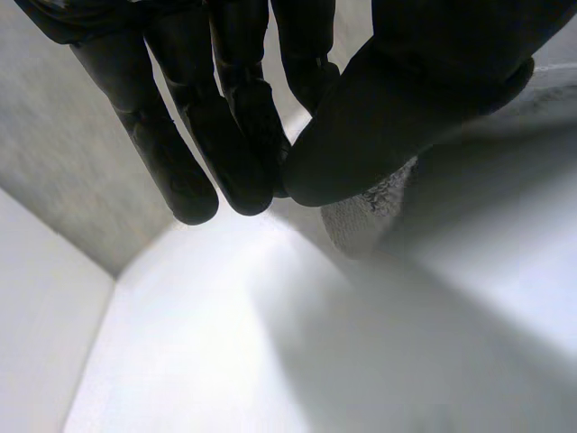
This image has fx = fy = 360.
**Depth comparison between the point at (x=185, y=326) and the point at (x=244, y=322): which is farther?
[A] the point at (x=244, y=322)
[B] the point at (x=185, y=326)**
[B]

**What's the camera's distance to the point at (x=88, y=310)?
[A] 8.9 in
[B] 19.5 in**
[B]

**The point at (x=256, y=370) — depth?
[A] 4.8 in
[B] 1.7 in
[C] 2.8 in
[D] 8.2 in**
[D]

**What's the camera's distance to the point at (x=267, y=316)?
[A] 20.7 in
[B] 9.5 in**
[B]

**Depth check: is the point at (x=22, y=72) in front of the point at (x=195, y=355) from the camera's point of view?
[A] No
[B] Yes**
[A]

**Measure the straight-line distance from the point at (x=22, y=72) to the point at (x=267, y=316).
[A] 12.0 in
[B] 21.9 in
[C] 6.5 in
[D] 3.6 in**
[B]

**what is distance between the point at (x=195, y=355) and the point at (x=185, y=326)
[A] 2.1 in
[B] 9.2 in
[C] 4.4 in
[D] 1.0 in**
[A]

